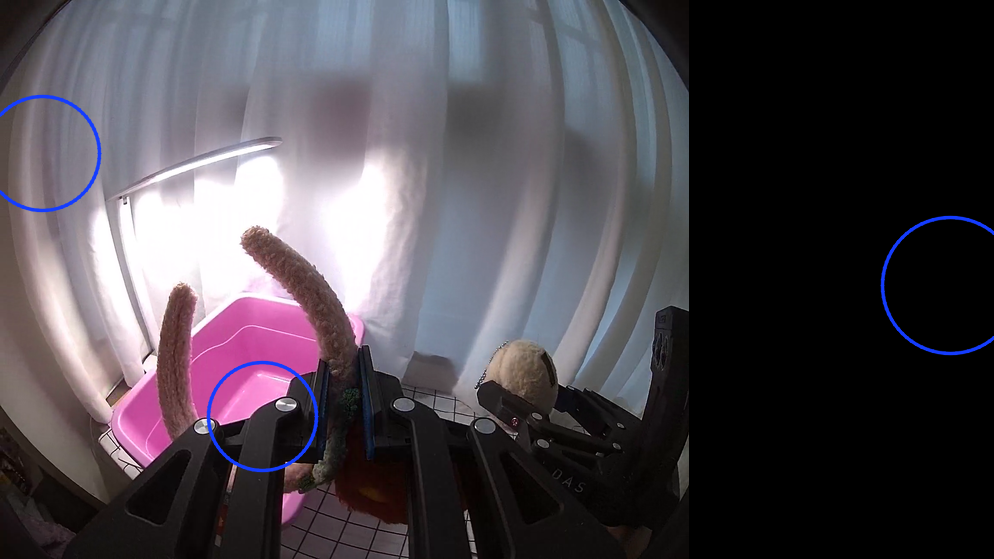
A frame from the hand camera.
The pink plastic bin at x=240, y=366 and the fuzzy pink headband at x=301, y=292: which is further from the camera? the pink plastic bin
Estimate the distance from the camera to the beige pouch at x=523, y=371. 131 mm
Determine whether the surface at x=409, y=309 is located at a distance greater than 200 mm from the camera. yes
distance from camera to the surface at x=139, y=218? 389 mm
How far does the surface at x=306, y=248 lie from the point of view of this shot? 473 mm
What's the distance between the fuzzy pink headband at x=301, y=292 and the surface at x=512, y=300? 360 mm
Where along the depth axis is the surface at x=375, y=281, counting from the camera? 388 mm
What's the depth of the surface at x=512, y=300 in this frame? 342 mm
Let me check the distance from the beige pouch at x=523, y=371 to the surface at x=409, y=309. 265 mm
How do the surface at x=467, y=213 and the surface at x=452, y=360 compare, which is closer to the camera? the surface at x=467, y=213
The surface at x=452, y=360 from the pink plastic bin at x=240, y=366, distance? 426 mm
